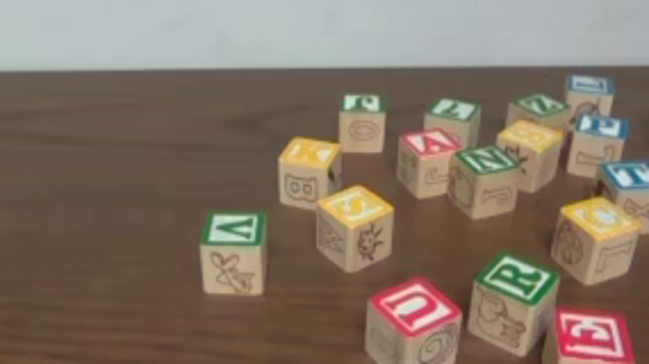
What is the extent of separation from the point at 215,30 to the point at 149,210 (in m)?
0.221

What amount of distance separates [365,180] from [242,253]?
0.132m

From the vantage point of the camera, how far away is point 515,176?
1.387 feet

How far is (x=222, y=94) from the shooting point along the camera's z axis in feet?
1.875

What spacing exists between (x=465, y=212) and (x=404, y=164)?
4.7 centimetres

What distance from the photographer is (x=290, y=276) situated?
0.382m

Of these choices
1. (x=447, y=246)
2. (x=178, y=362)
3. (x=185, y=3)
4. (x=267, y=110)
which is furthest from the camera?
(x=185, y=3)

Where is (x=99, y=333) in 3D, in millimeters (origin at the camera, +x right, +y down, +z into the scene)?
(-107, 71, 345)

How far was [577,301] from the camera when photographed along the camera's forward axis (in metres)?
0.369

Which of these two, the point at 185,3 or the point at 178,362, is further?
the point at 185,3

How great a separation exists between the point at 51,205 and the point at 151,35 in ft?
0.704

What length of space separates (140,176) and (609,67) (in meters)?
0.399

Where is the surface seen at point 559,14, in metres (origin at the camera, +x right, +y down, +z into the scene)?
(0.188, -0.135, 0.603)

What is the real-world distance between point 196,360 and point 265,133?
22.2cm

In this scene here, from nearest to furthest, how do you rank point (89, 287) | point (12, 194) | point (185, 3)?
1. point (89, 287)
2. point (12, 194)
3. point (185, 3)

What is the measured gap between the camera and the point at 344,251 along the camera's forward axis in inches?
14.91

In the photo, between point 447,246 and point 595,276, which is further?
point 447,246

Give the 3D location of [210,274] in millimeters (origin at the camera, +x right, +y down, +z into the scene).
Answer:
(-57, 45, 364)

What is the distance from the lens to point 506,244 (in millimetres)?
408

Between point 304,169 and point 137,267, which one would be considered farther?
point 304,169

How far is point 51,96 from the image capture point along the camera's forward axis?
0.565 meters

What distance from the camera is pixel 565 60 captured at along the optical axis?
0.624 metres

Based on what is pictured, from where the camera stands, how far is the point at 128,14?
0.592 meters
